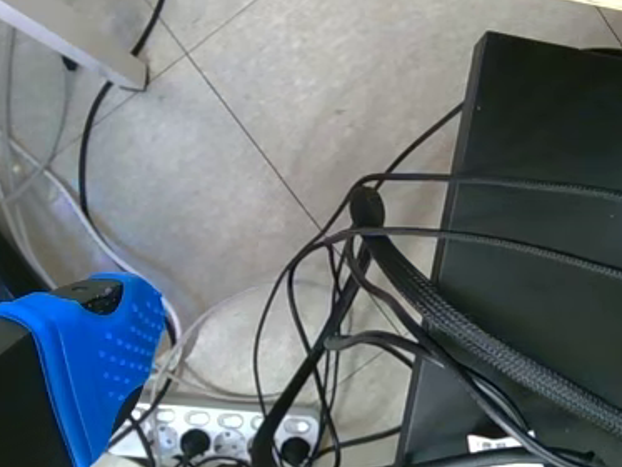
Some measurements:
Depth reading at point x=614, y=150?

34.8 centimetres

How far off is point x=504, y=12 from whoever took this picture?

83.1 centimetres

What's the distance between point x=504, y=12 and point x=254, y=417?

61.6 centimetres

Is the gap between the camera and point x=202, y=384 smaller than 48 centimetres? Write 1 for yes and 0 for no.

0

